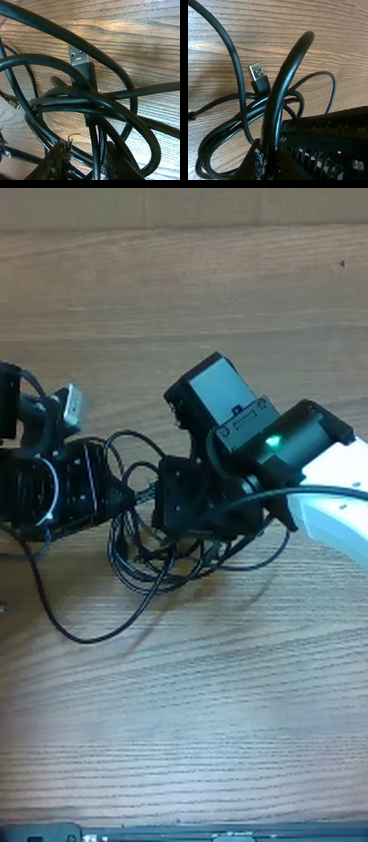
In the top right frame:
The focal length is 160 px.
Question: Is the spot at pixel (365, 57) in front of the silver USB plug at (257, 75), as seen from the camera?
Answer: no

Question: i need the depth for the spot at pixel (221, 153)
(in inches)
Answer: 9.4 inches

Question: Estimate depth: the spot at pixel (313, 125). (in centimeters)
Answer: 14.0 centimeters

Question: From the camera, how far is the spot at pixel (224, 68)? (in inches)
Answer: 8.5 inches

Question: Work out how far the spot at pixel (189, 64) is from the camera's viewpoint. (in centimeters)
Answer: 18.6 centimeters

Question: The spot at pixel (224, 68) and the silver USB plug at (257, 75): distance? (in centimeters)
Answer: 10.2 centimeters

